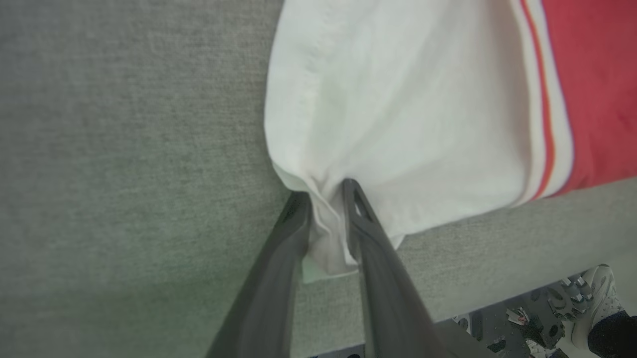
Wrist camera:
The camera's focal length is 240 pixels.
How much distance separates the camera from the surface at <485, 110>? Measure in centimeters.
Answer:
The surface at <485, 110> sits about 9.5 cm away.
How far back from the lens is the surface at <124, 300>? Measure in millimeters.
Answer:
Its depth is about 76 mm.
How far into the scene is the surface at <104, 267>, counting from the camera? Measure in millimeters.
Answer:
The surface at <104, 267> sits about 72 mm away.
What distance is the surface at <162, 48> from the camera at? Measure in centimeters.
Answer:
Approximately 6.3 cm.
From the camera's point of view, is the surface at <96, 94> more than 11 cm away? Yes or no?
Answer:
No
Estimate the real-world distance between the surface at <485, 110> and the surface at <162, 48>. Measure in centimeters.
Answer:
It's about 11.2 cm.
